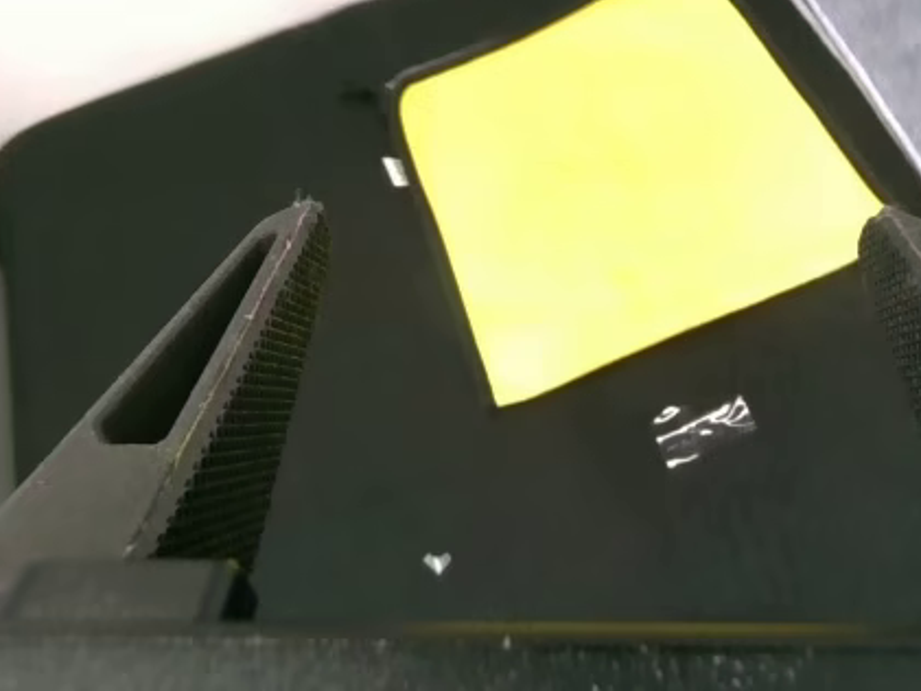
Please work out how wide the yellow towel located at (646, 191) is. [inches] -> Best guess: 11.0 inches.
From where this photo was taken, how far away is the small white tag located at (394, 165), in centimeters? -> Approximately 53.3 centimeters.
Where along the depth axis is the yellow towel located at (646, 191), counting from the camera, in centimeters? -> I'd say 49.5 centimeters.
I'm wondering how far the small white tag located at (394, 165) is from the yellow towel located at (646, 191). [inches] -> About 7.4 inches apart.
